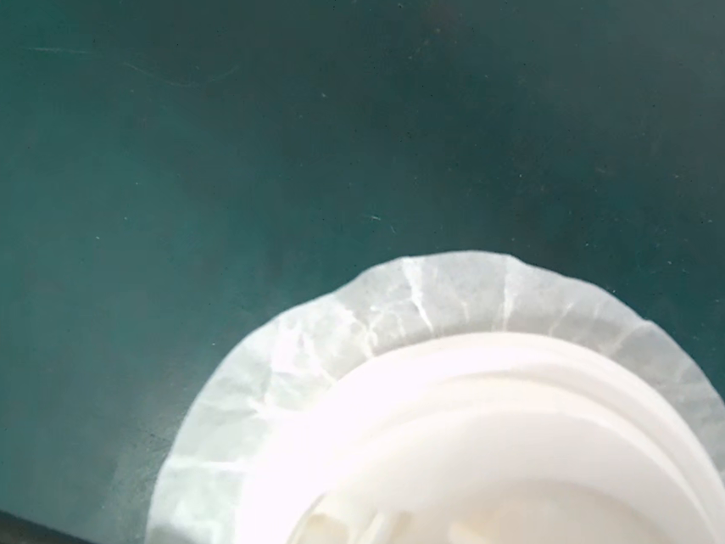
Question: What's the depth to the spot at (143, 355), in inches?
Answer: about 12 inches

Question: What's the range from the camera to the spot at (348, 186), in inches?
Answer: about 12 inches

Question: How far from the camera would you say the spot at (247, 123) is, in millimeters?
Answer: about 315 millimeters

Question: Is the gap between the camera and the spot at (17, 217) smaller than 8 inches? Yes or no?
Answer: no

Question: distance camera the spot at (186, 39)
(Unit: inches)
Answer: about 13 inches

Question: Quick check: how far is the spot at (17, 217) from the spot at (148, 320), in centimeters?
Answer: about 8 centimeters

